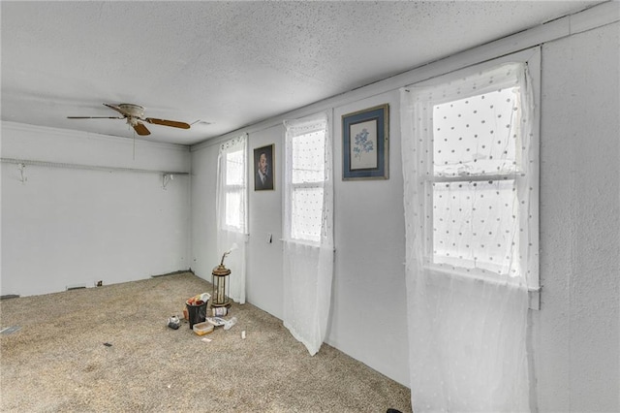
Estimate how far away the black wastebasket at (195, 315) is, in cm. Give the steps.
Opposite edges: (192, 304), (192, 329)
Actual size ≈ 27.1 cm
Apparent size = 329 - 304 = 25 px
Focal length ≈ 300 px
Distance from the camera = focal length * actual size / apparent size = 300 * 27.1 / 25 = 325.2 cm
